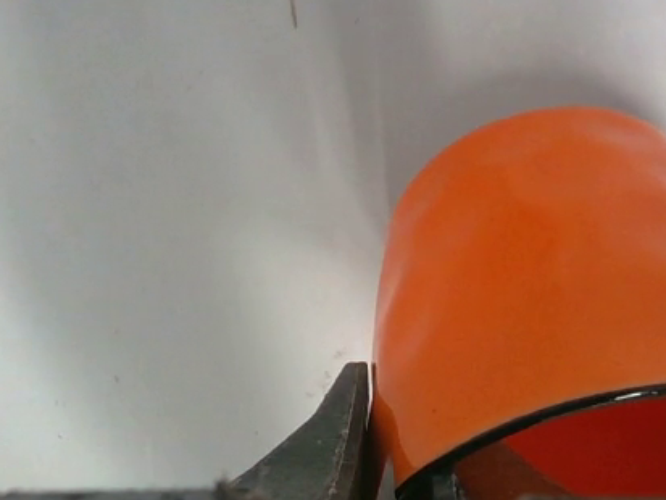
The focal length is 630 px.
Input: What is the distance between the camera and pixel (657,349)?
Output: 2.8in.
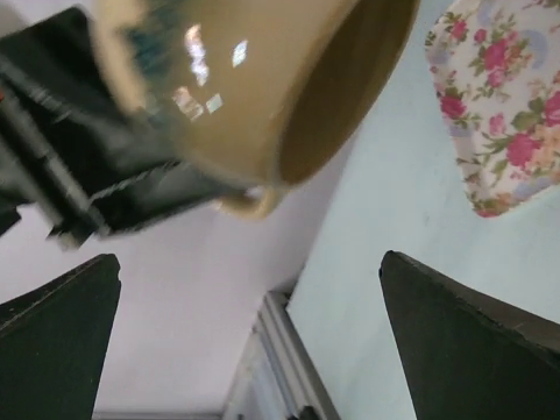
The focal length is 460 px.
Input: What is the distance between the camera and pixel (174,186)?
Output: 8.2in.
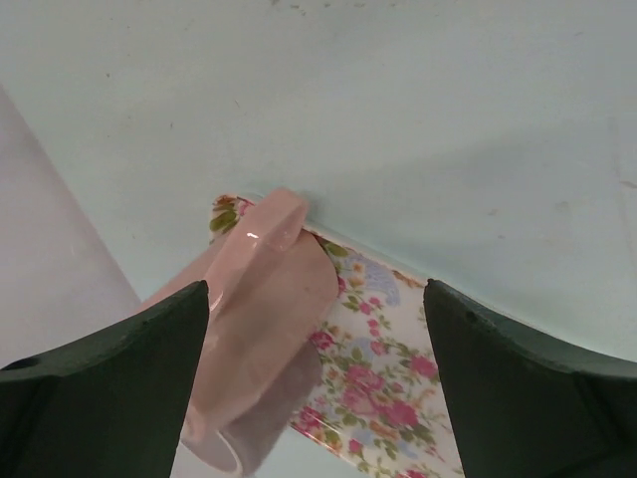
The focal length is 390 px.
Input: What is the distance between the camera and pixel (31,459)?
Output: 2.5in.
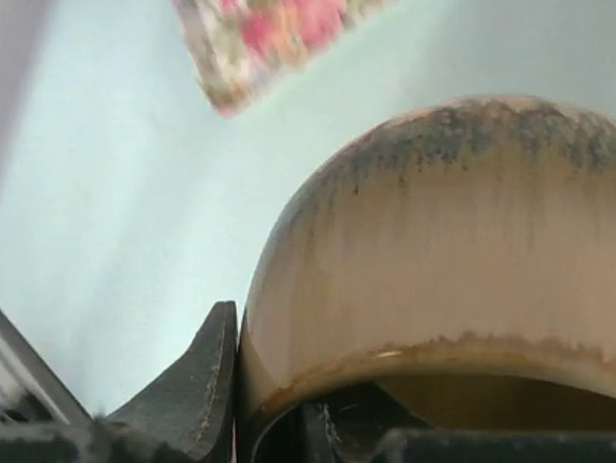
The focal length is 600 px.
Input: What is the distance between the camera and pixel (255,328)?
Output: 4.2in.
